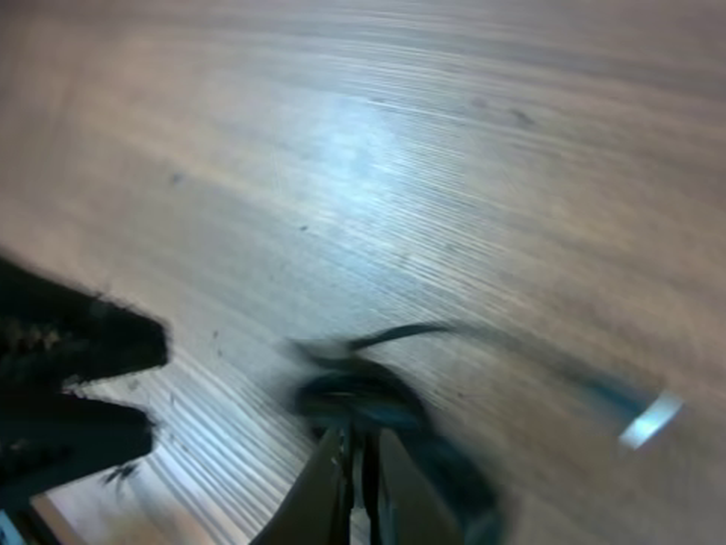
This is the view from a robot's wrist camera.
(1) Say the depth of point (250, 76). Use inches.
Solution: about 16.6 in
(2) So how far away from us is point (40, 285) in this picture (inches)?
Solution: about 4.5 in
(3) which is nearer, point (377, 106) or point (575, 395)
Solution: point (575, 395)
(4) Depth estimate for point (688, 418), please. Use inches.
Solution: about 9.5 in
